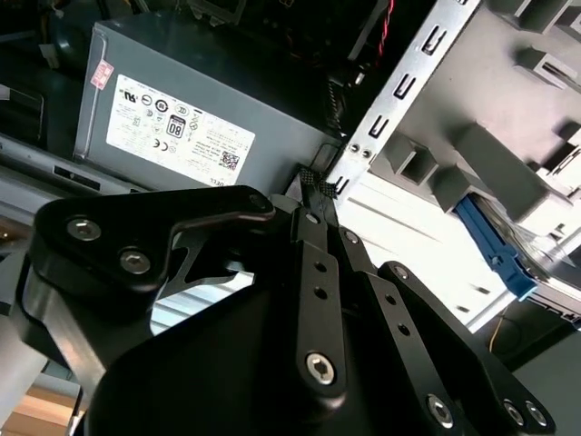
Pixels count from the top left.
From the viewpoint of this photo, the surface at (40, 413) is 667 mm away.
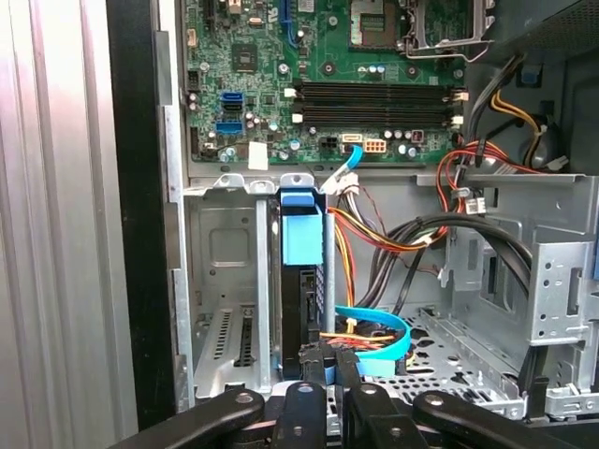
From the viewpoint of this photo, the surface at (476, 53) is 319 mm away.
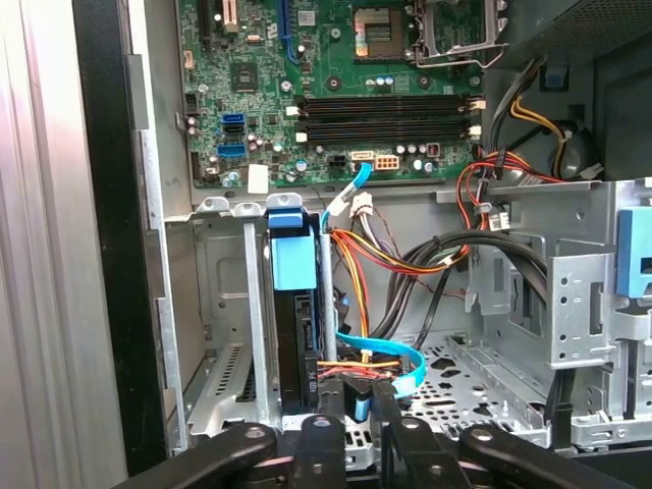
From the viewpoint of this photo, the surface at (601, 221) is 221 mm away.
